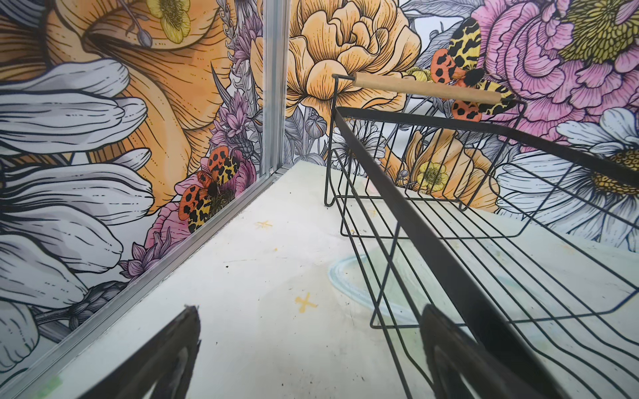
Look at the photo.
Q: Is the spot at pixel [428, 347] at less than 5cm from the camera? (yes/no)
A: no
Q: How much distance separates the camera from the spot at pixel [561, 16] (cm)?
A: 31.9cm
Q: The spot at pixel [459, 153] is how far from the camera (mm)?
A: 425mm
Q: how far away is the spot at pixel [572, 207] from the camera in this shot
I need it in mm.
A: 407mm
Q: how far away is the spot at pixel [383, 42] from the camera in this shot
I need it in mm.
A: 403mm
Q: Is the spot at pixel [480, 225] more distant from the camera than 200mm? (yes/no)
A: yes
